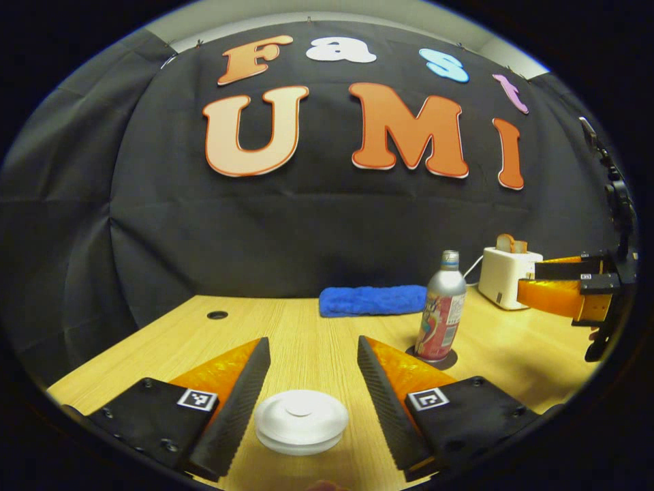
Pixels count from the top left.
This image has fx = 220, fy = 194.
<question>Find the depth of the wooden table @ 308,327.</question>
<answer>Somewhere near 456 millimetres.</answer>
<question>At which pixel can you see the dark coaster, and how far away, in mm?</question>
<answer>448,358, 286 millimetres</answer>
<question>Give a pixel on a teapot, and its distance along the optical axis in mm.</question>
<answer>I can't spot any teapot.</answer>
